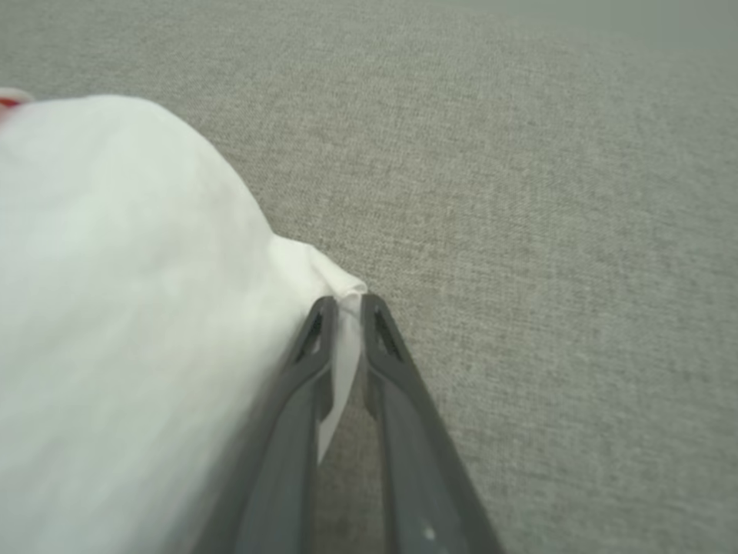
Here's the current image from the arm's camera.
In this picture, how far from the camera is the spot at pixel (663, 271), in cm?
Somewhere near 12 cm.
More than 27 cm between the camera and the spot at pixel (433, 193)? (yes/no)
no
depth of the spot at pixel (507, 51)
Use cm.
The camera is 18 cm from the spot at pixel (507, 51).
